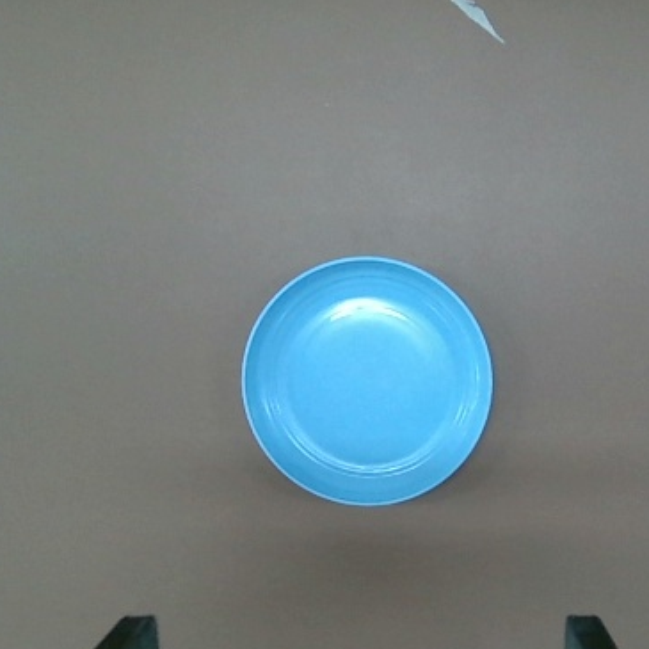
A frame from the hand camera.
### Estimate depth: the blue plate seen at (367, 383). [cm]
about 56.1 centimetres

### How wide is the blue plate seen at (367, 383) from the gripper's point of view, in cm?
about 19.8 centimetres

